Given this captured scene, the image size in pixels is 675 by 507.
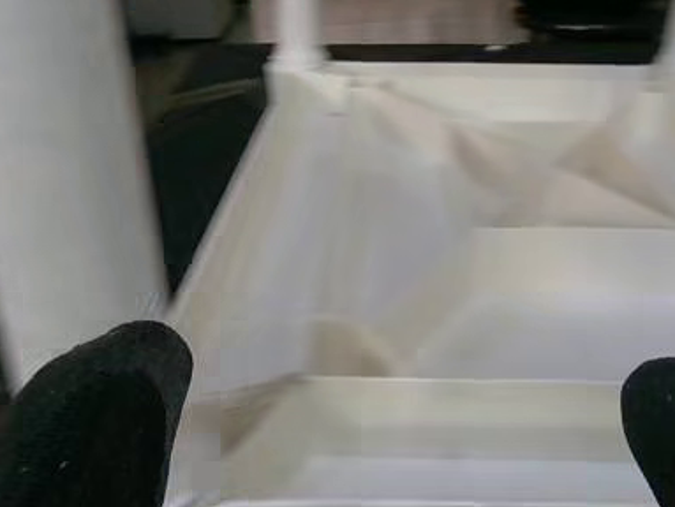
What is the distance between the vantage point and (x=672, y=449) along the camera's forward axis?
86 mm

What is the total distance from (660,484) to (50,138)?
133 millimetres

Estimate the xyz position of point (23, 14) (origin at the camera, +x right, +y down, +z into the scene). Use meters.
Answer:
(-0.062, -0.047, 0.145)

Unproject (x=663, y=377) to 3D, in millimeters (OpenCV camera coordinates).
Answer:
(44, 17, 94)

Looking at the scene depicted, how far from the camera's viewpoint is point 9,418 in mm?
72

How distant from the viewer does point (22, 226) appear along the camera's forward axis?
0.526ft

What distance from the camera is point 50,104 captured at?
0.501 ft

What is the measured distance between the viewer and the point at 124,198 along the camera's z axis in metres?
0.171

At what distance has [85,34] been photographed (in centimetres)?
15.4

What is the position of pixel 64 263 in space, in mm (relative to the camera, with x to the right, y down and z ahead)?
(-62, 2, 165)

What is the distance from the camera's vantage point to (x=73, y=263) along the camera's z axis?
0.166 meters

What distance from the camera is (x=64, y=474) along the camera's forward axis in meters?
0.067

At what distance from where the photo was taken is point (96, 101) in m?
0.160
